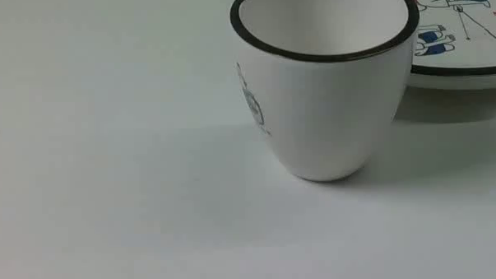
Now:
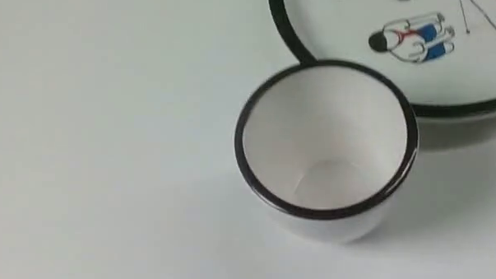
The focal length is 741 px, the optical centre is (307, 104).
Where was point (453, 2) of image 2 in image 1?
[454, 19]
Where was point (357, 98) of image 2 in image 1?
[358, 13]
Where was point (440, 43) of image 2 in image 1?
[440, 44]
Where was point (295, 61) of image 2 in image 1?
hidden
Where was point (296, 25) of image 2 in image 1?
hidden
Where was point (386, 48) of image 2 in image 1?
hidden
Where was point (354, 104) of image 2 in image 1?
[355, 22]
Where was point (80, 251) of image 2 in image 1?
[36, 173]
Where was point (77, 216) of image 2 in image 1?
[42, 146]
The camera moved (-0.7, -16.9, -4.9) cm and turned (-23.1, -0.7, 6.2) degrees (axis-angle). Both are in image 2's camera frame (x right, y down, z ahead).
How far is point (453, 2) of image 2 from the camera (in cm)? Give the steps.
Same point in image 1: (454, 19)
Lens distortion: small
With the camera's turn undone = (454, 19) rotated by (23.1, 0.7, -6.2) degrees = (457, -338)
Disparity in y = -338 - 2 = -340 px
Pixels from centre = -338 - 104 = -442 px
Depth = (focal length * move down - pixels from centre * move ahead) / disparity = (741 * (-16.9) - (-442) * (-4.9)) / (-340) = (-12522.9 - 2165.8) / (-340) = -14688.7 / (-340) = 43.2 cm
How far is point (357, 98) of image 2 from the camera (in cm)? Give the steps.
Same point in image 1: (358, 13)
Lens distortion: small
With the camera's turn undone = (358, 13) rotated by (23.1, 0.7, -6.2) degrees = (346, -332)
Disparity in y = -332 - 98 = -430 px
Pixels from centre = -332 - 104 = -436 px
Depth = (focal length * move down - pixels from centre * move ahead) / disparity = (741 * (-16.9) - (-436) * (-4.9)) / (-430) = (-12522.9 - 2136.4) / (-430) = -14659.3 / (-430) = 34.1 cm
